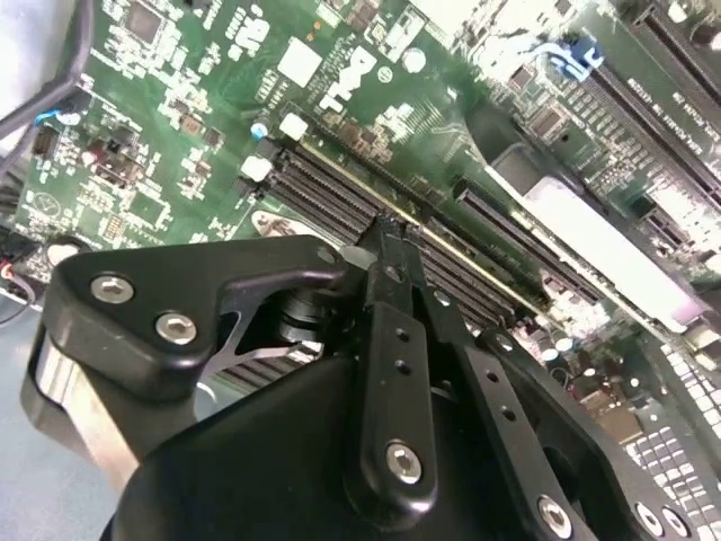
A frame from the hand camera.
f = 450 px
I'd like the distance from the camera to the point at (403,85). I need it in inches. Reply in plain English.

The point at (403,85) appears at a camera distance of 6.5 in.

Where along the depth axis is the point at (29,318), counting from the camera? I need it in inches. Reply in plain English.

The point at (29,318) lies at roughly 9.2 in from the camera.

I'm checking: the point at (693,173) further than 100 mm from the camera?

Yes.

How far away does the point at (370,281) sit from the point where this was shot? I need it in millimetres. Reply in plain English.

In camera coordinates, the point at (370,281) has a depth of 115 mm.

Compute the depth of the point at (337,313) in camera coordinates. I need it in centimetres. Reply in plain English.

The point at (337,313) sits 11.3 cm from the camera.

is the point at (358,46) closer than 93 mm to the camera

No.

